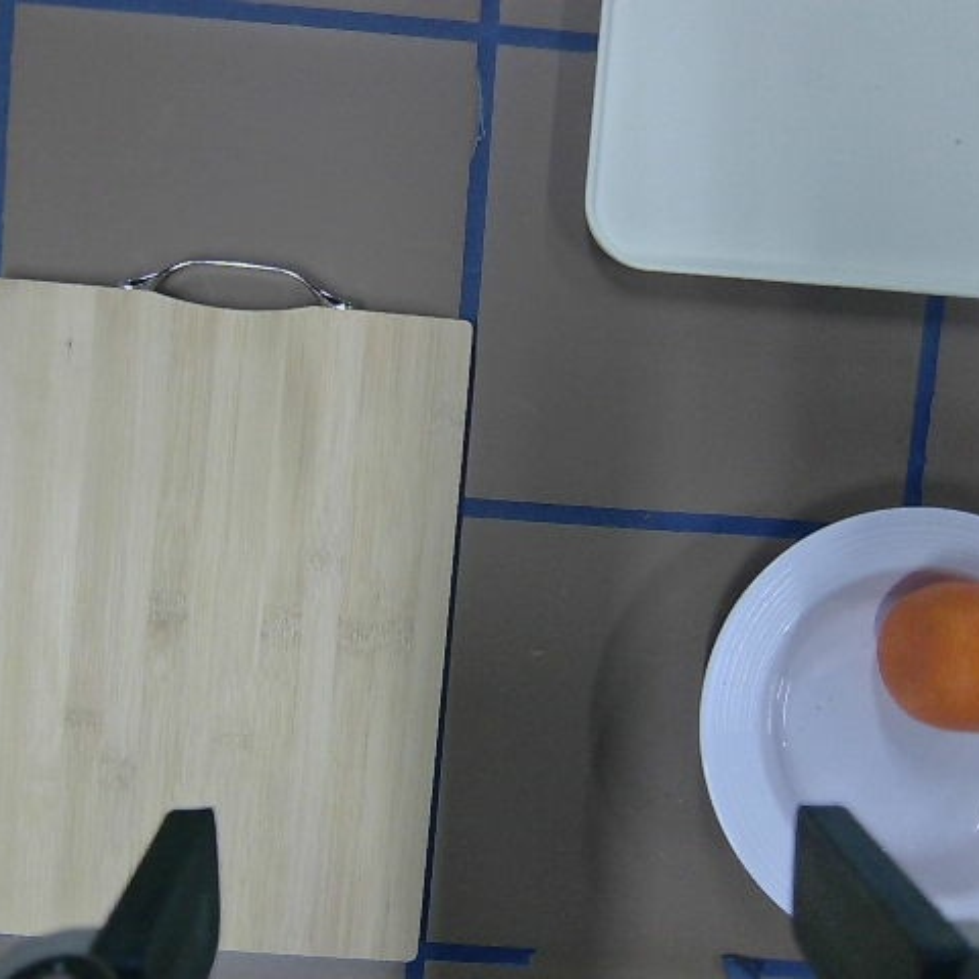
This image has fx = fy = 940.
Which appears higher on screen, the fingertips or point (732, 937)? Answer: the fingertips
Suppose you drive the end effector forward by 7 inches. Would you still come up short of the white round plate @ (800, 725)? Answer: yes
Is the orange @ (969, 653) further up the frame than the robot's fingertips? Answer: yes
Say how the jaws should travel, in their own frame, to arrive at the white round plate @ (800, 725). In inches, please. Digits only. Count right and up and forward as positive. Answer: (7.3, -3.9, 12.8)
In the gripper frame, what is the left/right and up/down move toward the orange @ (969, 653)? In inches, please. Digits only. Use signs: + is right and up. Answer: (9.6, -1.9)
